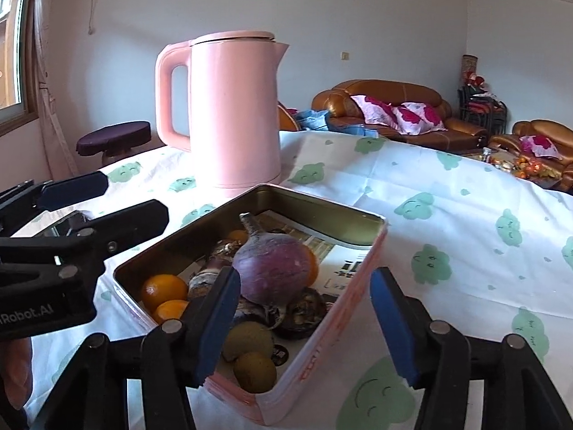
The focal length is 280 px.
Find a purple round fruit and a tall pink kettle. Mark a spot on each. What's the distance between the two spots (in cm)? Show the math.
Purple round fruit: at (272, 268), depth ≈ 15.9 cm
Tall pink kettle: at (233, 116), depth ≈ 34.2 cm
Offset across the image ≈ 16.7 cm
Depth offset = 34.2 - 15.9 = 18.3 cm
Total distance = √(offset across the image² + depth offset²) = √(16.7² + 18.3²) = 24.8 cm
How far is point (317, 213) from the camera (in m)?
0.294
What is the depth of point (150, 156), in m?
0.455
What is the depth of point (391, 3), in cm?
264.1
